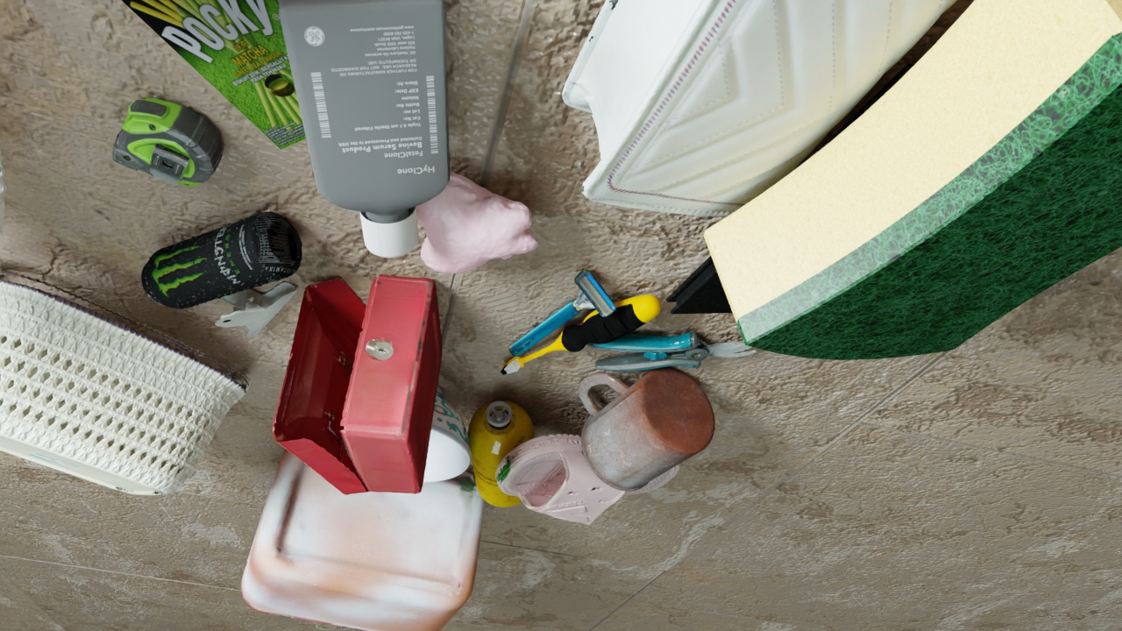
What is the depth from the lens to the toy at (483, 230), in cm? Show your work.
Edges: (418, 223), (531, 223)
Real size parallel to the image plane ≈ 8.1 cm
Apparent size = 531 - 418 = 113 px
Focal length ≈ 800 px
Depth = focal length * real size / apparent size = 800 * 8.1 / 113 = 57.3 cm
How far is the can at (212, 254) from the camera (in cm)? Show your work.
Edges: (145, 292), (299, 236)
Real size parallel to the image plane ≈ 13.0 cm
Apparent size = sqrt((299 - 145)^2 + (292 - 236)^2) = 164 px
Depth = focal length * real size / apparent size = 800 * 13.0 / 164 = 63.4 cm
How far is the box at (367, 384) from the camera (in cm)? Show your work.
Edges: (382, 275), (382, 492)
Real size parallel to the image plane ≈ 18.5 cm
Apparent size = 492 - 275 = 217 px
Depth = focal length * real size / apparent size = 800 * 18.5 / 217 = 68.2 cm
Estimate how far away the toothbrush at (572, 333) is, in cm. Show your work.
Edges: (506, 362), (660, 303)
Real size parallel to the image plane ≈ 14.7 cm
Apparent size = sqrt((660 - 506)^2 + (362 - 303)^2) = 165 px
Depth = focal length * real size / apparent size = 800 * 14.7 / 165 = 71.3 cm
